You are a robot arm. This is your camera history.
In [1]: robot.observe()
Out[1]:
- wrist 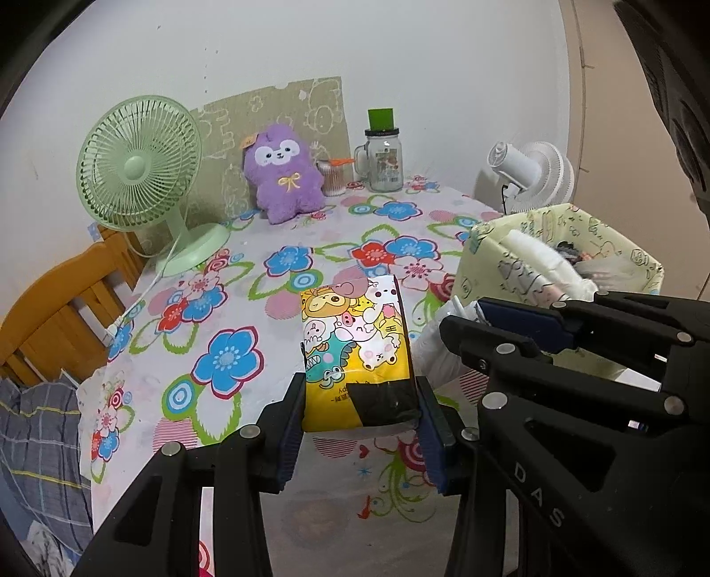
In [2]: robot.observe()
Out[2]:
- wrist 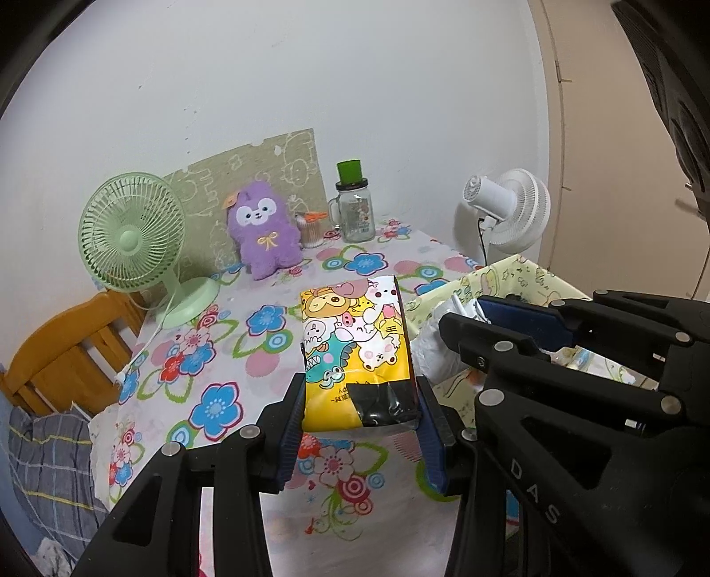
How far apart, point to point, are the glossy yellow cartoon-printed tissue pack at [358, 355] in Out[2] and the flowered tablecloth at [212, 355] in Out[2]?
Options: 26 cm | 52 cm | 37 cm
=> 37 cm
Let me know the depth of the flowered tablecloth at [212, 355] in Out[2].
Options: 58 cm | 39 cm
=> 39 cm
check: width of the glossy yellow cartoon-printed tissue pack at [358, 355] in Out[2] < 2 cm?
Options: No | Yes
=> No
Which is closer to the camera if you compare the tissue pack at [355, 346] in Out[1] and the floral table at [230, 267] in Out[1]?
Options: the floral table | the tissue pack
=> the tissue pack
